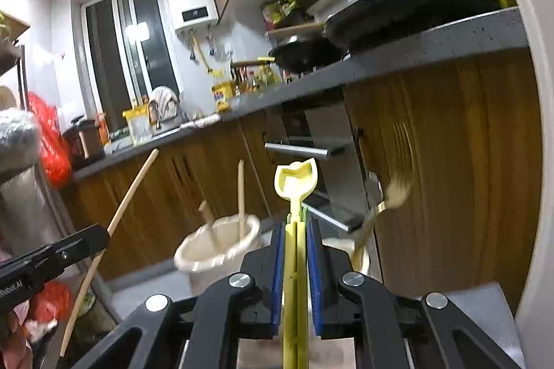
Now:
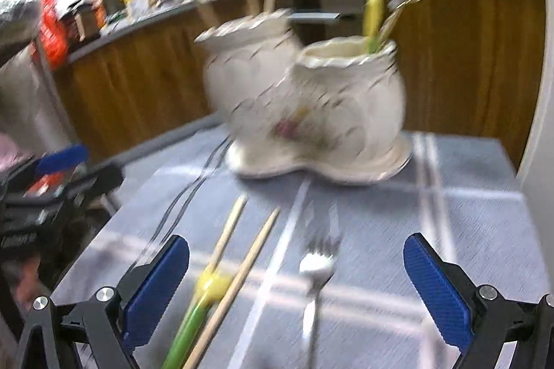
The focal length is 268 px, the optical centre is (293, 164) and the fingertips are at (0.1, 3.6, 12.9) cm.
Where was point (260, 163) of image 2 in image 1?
[254, 359]
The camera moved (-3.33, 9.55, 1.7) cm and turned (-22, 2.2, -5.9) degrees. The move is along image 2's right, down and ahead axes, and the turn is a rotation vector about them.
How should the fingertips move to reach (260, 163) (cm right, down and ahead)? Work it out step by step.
Match in image 1: (254, 359)
Lens distortion: too large to triangulate
Estimated depth ≈ 25.5 cm
Right of the camera = (x - centre x) × depth / focal length = (260 - 293) × 25.5 / 268 = -3.1 cm
Down from the camera = (y - centre y) × depth / focal length = (163 - 164) × 25.5 / 268 = -0.1 cm
From the fingertips = (right, down, depth) - fingertips = (-3.1, -0.1, 25.5) - (0.1, 3.6, 12.9) = (-3.2, -3.7, 12.6) cm
Between the fingers? no
